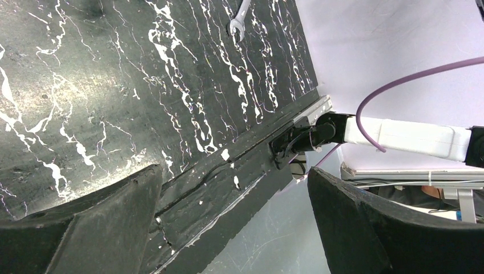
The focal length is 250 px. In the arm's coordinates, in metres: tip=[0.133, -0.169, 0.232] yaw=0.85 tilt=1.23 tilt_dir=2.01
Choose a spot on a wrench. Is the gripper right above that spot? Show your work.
Wrench: pixel (236, 25)
Where the gripper would land: (98, 174)
Offset right in the image ≈ 0.230 m
Offset up in the image ≈ 0.308 m
Image right, in the arm's axes = (cos(yaw), sin(yaw)) = (cos(0.85), sin(0.85)) = (0.660, 0.751)
Image up, in the arm's axes = (-sin(yaw), cos(yaw)) = (-0.751, 0.660)
Move = offset right · image right + offset up · image up = 0.230 · (0.660, 0.751) + 0.308 · (-0.751, 0.660) = (-0.080, 0.376) m
Target = tip + move = (0.133, -0.169) + (-0.080, 0.376) = (0.053, 0.207) m
Distance to move = √((-0.080)² + 0.376²) = 0.384 m
Lined up (within 0.02 m)? 0.384 ≥ 0.02, so no
